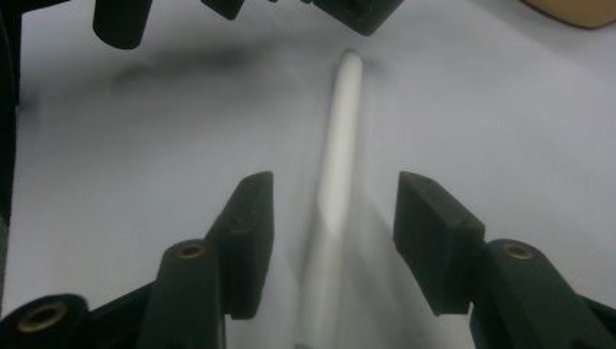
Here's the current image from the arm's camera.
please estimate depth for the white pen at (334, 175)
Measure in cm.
Around 12 centimeters
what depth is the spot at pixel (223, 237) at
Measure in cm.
Around 7 centimeters
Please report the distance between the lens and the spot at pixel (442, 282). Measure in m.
Around 0.07 meters
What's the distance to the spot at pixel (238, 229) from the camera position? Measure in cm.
Around 7 centimeters
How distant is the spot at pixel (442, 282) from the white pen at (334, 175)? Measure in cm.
Around 6 centimeters
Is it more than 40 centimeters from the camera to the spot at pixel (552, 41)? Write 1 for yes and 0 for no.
0
